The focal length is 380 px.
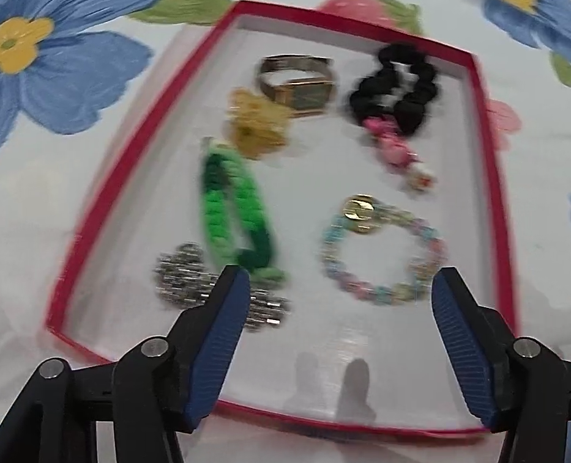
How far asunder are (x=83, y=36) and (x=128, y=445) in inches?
11.97

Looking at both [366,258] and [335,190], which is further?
[335,190]

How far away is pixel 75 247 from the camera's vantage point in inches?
6.31

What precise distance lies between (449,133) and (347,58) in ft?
0.340

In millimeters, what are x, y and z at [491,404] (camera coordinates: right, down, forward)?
(41, 38, 65)

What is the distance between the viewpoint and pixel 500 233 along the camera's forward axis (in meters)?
0.189

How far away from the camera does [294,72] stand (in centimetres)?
27.0

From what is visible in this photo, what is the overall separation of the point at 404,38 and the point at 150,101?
0.209 m

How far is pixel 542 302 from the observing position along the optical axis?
0.194 meters

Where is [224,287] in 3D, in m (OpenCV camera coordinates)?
(-0.018, 0.016, 0.108)

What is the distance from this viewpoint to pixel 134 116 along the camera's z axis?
0.227m

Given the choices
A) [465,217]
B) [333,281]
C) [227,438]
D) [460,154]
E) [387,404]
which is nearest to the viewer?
[227,438]

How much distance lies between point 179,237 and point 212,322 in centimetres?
11.1

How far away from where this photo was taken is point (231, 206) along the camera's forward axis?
0.201 m

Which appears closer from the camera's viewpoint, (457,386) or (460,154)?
(457,386)

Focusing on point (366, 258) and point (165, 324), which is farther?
point (366, 258)

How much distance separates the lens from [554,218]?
0.229 m

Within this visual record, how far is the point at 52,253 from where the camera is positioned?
178 millimetres

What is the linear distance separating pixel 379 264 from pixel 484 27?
1.036 ft

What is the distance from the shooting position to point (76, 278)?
0.163 meters

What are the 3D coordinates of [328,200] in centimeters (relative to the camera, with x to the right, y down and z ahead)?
(2.5, -1.8, 21.7)

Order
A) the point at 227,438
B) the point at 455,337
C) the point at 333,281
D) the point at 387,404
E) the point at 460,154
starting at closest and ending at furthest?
the point at 455,337
the point at 227,438
the point at 387,404
the point at 333,281
the point at 460,154

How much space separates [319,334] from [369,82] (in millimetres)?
174
